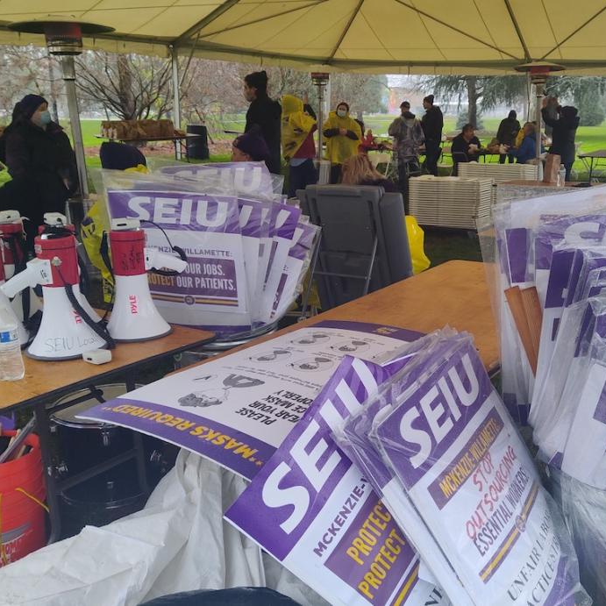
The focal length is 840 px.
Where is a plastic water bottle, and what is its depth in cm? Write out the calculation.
Location: (6, 345)
Edges: (1, 306), (11, 380)
Size in the image = √((11 - 1)² + (380 - 306)²) = 75 px
Physical size ≈ 21.7 cm
Distance from the camera = focal length · physical size / size in the image = 840 · 21.7 / 75 = 243.0 cm
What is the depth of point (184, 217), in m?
2.875
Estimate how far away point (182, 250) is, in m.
2.867
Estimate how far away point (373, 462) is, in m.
1.802
